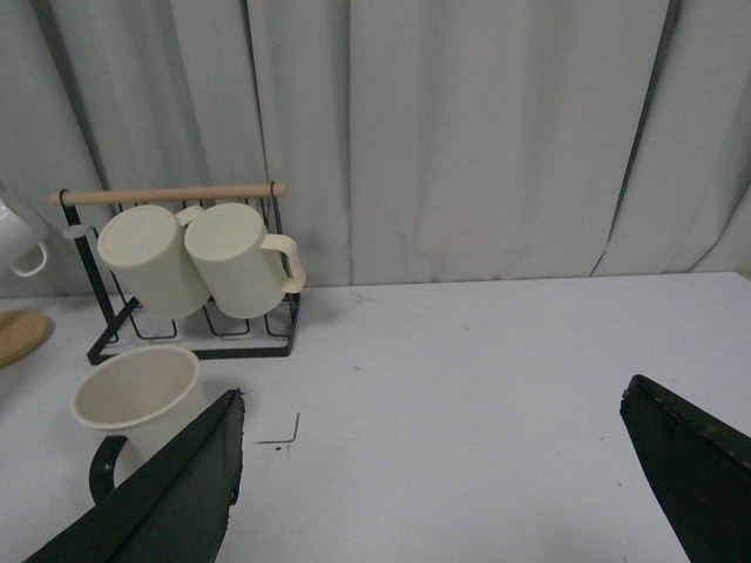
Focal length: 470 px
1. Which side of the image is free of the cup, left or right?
Right.
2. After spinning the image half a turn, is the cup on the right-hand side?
Yes.
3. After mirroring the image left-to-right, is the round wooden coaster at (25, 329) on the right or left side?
Right.
